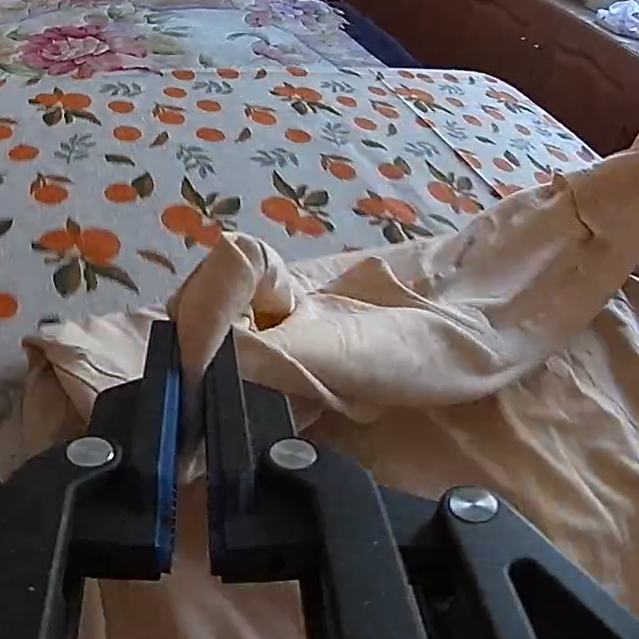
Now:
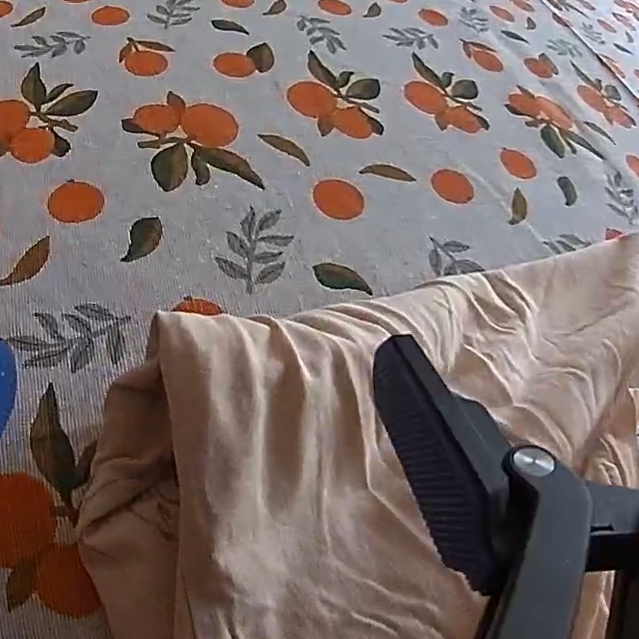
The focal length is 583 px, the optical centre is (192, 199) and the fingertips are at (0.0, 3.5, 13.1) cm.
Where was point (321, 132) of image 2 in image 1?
[186, 245]
